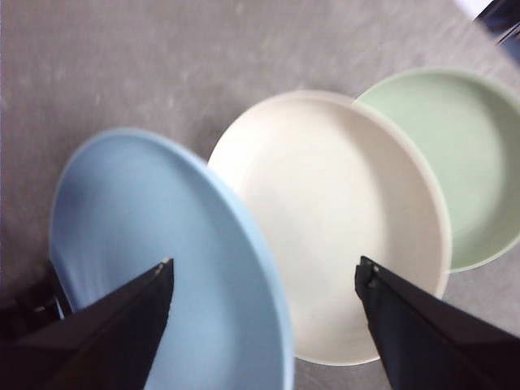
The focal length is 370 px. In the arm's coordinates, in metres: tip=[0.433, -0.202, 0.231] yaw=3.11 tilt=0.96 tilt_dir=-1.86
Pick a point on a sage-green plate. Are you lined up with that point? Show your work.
Sage-green plate: at (463, 153)
Where the gripper would land if lowered straight down: (214, 320)
Gap right in the image: about 0.236 m
Gap up in the image: about 0.177 m
Image right, in the arm's axes = (cos(yaw), sin(yaw)) = (cos(3.11), sin(3.11)) = (-1.000, 0.032)
Image up, in the arm's axes = (-sin(yaw), cos(yaw)) = (-0.032, -1.000)
Move = gap right * image right + gap up * image up = 0.236 * (-1.000, 0.032) + 0.177 * (-0.032, -1.000) = (-0.242, -0.169) m
New position = tip + move = (0.433, -0.202) + (-0.242, -0.169) = (0.191, -0.371) m
Distance to move = sqrt((-0.242)^2 + (-0.169)^2) = 0.295 m
Lined up (within 0.02 m)? 0.295 >= 0.02, so no
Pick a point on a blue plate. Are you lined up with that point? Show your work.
Blue plate: at (145, 244)
Where the gripper would land if lowered straight down: (214, 320)
Gap right in the image: about -0.042 m
Gap up in the image: about 0.048 m
Image right, in the arm's axes = (cos(yaw), sin(yaw)) = (cos(3.11), sin(3.11)) = (-1.000, 0.032)
Image up, in the arm's axes = (-sin(yaw), cos(yaw)) = (-0.032, -1.000)
Move = gap right * image right + gap up * image up = -0.042 * (-1.000, 0.032) + 0.048 * (-0.032, -1.000) = (0.040, -0.049) m
New position = tip + move = (0.433, -0.202) + (0.040, -0.049) = (0.473, -0.251) m
Distance to move = sqrt(0.040^2 + (-0.049)^2) = 0.063 m
Lined up (within 0.02 m)? 0.063 >= 0.02, so no
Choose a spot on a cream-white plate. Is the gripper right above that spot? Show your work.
Cream-white plate: at (333, 219)
Where the gripper would land if lowered straight down: (214, 320)
Gap right in the image: about 0.091 m
Gap up in the image: about 0.087 m
Image right, in the arm's axes = (cos(yaw), sin(yaw)) = (cos(3.11), sin(3.11)) = (-1.000, 0.032)
Image up, in the arm's axes = (-sin(yaw), cos(yaw)) = (-0.032, -1.000)
Move = gap right * image right + gap up * image up = 0.091 * (-1.000, 0.032) + 0.087 * (-0.032, -1.000) = (-0.094, -0.084) m
New position = tip + move = (0.433, -0.202) + (-0.094, -0.084) = (0.339, -0.286) m
Distance to move = sqrt((-0.094)^2 + (-0.084)^2) = 0.126 m
Lined up (within 0.02 m)? 0.126 >= 0.02, so no
